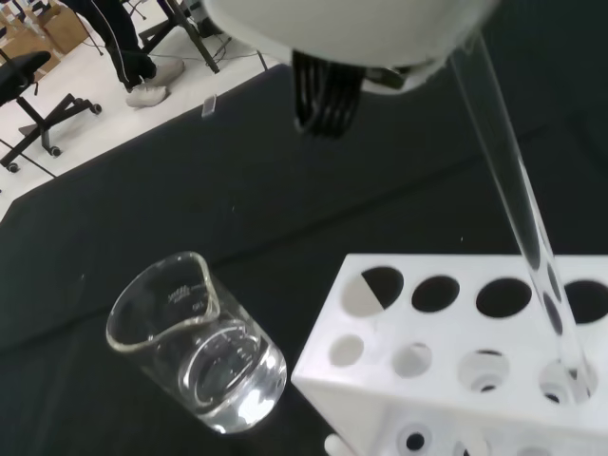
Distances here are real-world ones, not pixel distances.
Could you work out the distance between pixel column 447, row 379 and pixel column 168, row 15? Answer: 3833 mm
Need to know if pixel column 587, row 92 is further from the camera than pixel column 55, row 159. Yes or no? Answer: no
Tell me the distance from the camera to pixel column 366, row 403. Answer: 277 mm
